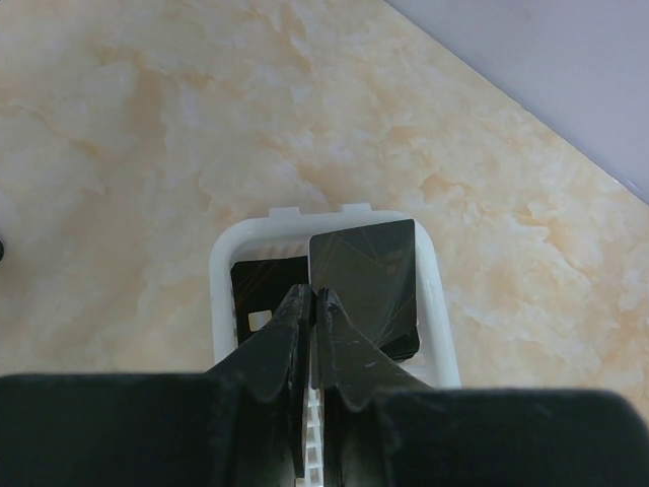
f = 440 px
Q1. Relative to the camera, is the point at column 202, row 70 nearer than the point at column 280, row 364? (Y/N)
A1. N

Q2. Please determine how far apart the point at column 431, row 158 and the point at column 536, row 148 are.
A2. 0.077 meters or so.

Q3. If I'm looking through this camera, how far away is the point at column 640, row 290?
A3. 0.284 meters, roughly.

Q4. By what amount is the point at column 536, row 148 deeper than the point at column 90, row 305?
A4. I'd say 0.079 meters.

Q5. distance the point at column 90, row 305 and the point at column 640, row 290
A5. About 0.326 meters apart.

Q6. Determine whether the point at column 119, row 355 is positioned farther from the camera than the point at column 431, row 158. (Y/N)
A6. N

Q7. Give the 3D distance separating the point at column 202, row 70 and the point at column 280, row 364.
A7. About 0.223 meters apart.

